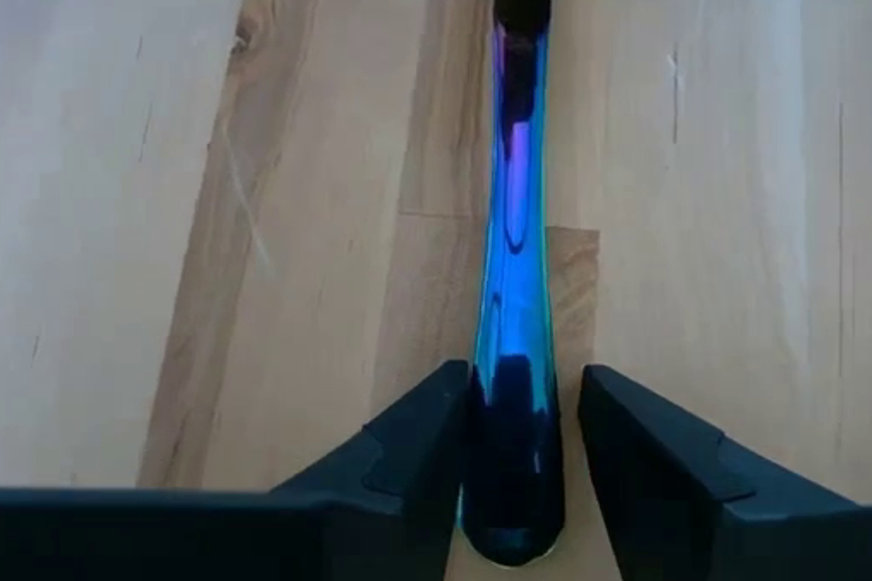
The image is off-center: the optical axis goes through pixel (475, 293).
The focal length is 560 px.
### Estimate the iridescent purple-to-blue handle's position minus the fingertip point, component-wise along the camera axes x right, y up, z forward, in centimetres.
(-0.4, -1.7, -1.2)

